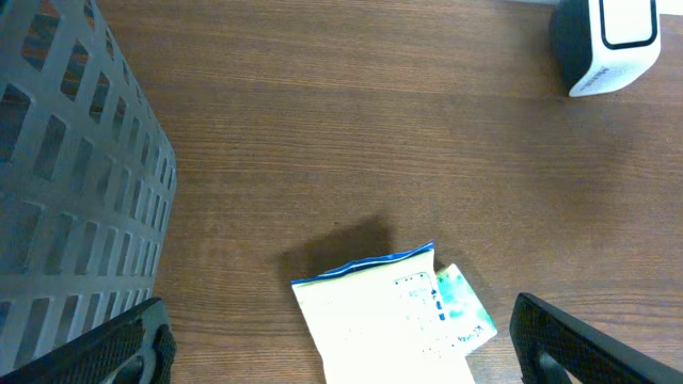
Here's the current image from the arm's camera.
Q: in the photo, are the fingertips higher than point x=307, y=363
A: yep
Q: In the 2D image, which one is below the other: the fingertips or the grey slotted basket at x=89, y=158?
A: the fingertips
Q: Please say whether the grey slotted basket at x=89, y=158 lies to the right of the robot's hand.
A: nope
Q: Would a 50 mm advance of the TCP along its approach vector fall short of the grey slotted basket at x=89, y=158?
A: yep
